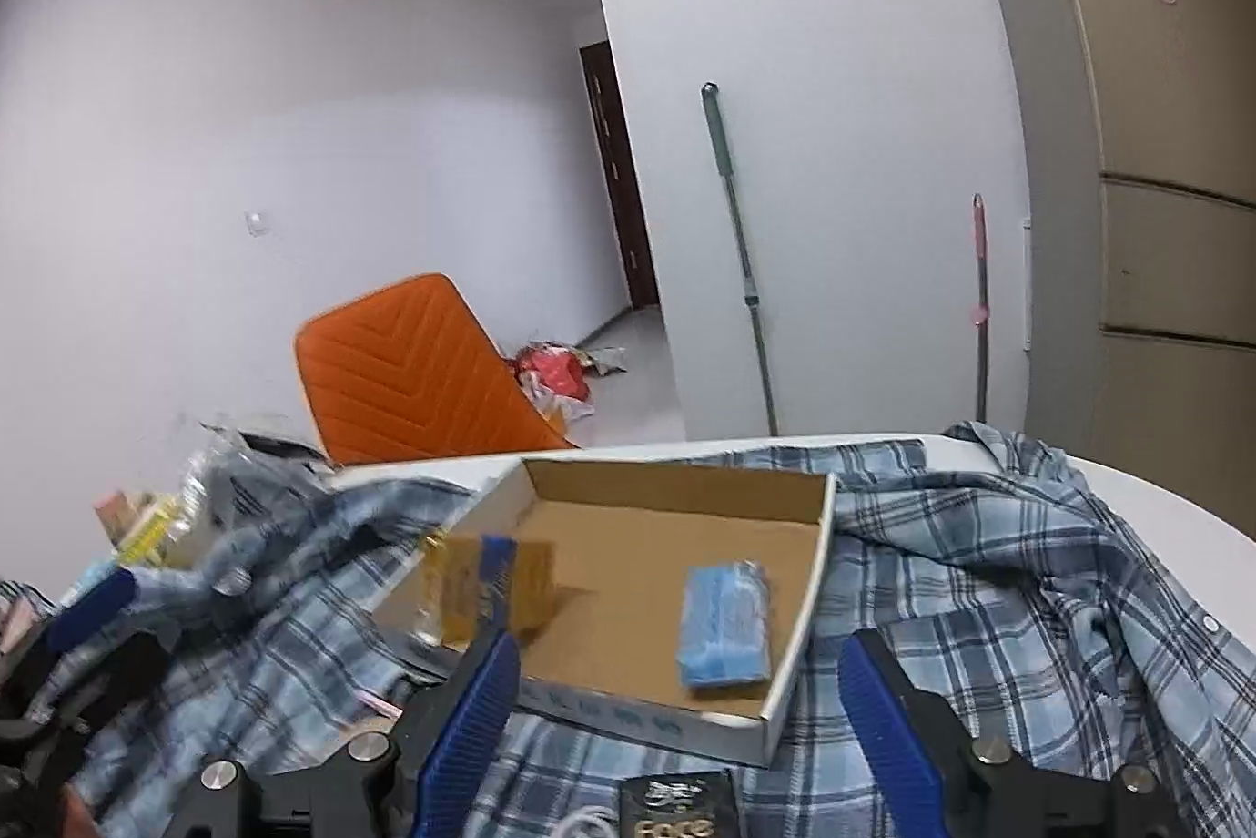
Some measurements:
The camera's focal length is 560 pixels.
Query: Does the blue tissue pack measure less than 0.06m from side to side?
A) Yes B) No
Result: A
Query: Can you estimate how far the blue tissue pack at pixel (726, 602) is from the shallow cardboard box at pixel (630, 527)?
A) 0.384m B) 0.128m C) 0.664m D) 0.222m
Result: B
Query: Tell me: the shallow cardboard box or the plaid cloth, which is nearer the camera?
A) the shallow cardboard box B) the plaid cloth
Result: B
